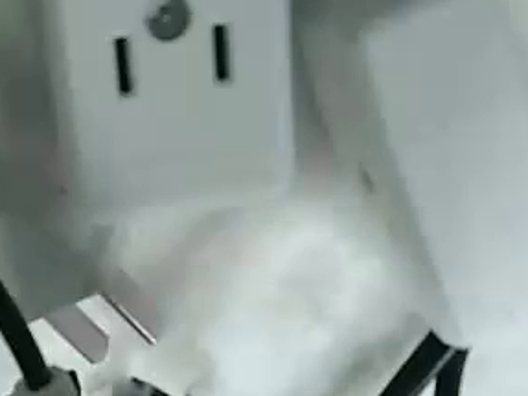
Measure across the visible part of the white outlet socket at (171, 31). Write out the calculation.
Physical size ≈ 3.0 cm
Edges: (48, 36), (288, 27)
Size in pixels = √((288 − 48)² + (36 − 27)²) = 240 px
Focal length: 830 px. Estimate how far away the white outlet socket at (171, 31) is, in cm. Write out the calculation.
Depth = focal length × physical size / size in pixels = 830 × 3.0 / 240 = 10.4 cm
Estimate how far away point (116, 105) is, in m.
0.10
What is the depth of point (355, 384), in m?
0.15
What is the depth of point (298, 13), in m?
0.11
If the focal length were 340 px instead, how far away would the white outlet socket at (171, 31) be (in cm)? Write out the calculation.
Depth = focal length × physical size / size in pixels = 340 × 3.0 / 240 = 4.2 cm
